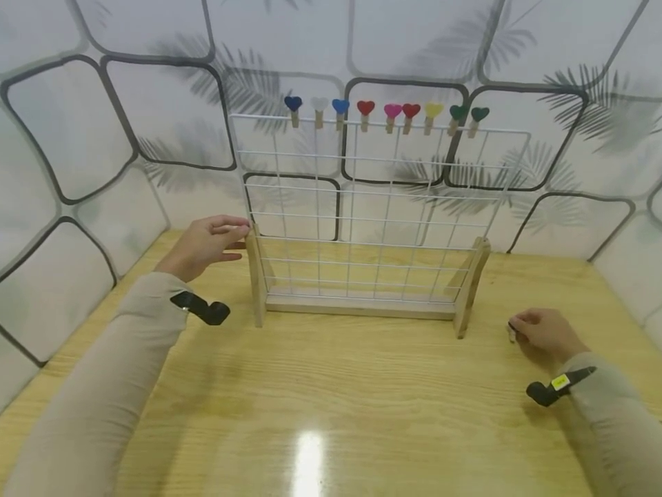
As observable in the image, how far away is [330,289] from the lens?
59.2 cm

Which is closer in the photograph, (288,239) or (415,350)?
(415,350)

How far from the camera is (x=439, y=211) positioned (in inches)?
26.52

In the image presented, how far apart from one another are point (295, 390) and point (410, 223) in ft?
1.392

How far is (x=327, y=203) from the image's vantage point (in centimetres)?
67.9

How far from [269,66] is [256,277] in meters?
0.354

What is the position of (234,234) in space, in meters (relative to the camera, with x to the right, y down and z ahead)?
(-0.134, -0.022, 0.469)

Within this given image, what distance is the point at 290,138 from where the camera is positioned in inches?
22.92

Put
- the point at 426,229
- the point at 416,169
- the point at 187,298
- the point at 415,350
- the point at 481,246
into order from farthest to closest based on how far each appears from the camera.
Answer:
the point at 426,229, the point at 416,169, the point at 415,350, the point at 481,246, the point at 187,298

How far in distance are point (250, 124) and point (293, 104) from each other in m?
0.236

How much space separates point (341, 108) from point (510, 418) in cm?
50.8

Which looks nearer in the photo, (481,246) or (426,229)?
(481,246)

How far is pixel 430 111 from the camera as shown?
0.355 meters

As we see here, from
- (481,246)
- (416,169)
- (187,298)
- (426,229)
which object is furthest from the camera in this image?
(426,229)

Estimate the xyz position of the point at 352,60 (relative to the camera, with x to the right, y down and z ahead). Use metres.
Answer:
(0.031, -0.302, 0.477)

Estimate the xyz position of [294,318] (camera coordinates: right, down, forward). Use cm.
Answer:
(-6.3, 13.8, 59.2)

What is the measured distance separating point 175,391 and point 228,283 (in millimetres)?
210

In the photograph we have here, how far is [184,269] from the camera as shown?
41.8 centimetres

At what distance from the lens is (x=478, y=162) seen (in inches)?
23.01

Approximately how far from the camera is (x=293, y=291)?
1.969 ft

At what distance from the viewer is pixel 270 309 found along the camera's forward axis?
1.985ft

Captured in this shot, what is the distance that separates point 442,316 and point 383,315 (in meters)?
0.107
